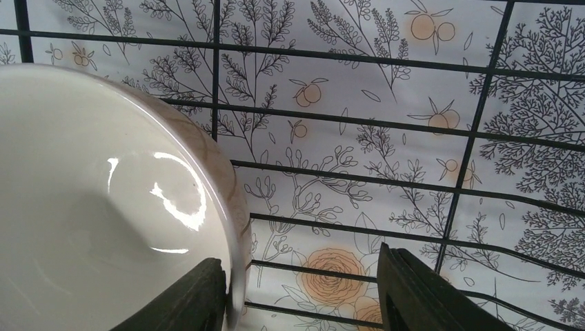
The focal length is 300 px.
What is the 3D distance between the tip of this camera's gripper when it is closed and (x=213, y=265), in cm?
2.8

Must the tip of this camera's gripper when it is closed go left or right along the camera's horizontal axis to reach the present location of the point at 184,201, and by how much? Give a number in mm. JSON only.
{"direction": "left", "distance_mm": 55}

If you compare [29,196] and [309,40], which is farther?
[309,40]

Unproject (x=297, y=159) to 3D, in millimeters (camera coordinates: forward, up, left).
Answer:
(163, 5, -2)

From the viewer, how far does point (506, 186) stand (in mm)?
152

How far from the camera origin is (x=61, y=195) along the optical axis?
0.115m

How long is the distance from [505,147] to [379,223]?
7.4cm

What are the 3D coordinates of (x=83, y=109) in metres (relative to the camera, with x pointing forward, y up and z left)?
(0.095, 0.019, 0.068)

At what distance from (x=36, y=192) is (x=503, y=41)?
0.206 metres

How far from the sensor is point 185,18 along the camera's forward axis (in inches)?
6.04

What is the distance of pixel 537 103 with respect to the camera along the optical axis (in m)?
0.141

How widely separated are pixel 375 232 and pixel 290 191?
0.174ft

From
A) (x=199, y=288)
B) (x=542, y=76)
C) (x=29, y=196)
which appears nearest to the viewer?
(x=199, y=288)

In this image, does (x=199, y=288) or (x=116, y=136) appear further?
(x=116, y=136)

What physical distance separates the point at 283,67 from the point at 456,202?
0.381ft

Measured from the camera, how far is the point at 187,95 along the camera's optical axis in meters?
0.163

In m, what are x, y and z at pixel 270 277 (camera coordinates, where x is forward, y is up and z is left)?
(0.183, -0.068, 0.015)

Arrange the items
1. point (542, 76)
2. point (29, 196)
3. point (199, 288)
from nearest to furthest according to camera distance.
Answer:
1. point (199, 288)
2. point (29, 196)
3. point (542, 76)

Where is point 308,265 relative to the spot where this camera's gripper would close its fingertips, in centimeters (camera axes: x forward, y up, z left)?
(8.2, -2.5, -0.7)

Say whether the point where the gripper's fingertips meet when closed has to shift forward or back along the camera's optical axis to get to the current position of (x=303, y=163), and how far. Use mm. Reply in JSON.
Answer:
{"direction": "forward", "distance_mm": 68}

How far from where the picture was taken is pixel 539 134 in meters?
0.144

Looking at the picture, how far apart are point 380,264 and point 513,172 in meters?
0.104

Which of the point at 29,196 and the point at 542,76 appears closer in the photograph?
the point at 29,196

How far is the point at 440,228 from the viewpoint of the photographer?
0.161 m

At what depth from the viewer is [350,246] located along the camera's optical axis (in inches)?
6.73

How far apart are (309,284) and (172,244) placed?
0.085 meters

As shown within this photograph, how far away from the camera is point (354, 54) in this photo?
147 millimetres
